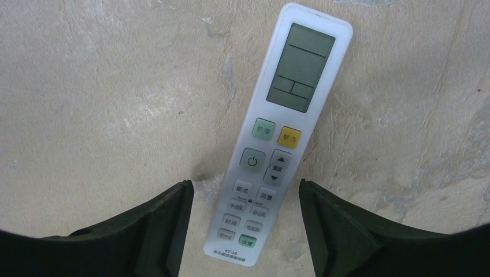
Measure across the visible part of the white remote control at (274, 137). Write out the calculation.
Real span ≈ 3.5 cm
Endpoints: (242, 125), (305, 148)
Apparent span = √((305 - 242)² + (148 - 125)²) = 67 px
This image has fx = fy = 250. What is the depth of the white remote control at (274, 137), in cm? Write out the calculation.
Distance = focal length × real span / apparent span = 250 × 3.5 / 67 = 13.1 cm
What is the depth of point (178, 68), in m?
0.139
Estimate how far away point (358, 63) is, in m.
0.136
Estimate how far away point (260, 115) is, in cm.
12.6
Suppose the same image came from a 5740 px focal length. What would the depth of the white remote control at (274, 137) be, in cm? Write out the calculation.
Distance = focal length × real span / apparent span = 5740 × 3.5 / 67 = 299.9 cm
